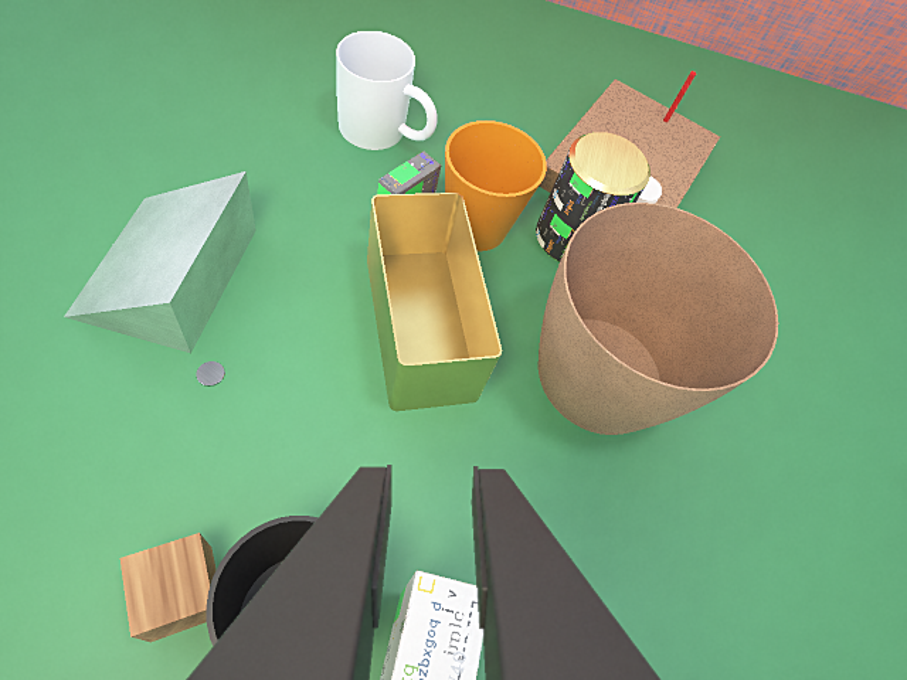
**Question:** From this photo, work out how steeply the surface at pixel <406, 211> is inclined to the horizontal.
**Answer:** 90 deg.

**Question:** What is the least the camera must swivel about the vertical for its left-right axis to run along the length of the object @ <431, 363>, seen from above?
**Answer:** 79 deg.

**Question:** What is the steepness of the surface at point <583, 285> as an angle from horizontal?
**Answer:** 79 deg.

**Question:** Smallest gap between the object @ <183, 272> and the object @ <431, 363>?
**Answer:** 0.10 metres.

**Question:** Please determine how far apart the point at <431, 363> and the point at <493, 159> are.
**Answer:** 0.25 metres.

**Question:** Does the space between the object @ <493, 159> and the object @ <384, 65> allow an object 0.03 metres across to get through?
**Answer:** Yes.

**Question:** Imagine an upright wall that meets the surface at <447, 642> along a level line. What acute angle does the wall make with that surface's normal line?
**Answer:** 0 deg.

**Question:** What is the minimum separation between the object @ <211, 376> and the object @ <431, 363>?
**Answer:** 0.13 metres.

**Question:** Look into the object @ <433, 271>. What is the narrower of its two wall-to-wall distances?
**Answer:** 0.07 metres.

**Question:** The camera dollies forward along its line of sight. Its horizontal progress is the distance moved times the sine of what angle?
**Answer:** 31 deg.

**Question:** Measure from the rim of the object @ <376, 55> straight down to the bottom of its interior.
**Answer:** 0.08 metres.

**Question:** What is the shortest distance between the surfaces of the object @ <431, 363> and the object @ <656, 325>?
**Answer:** 0.04 metres.

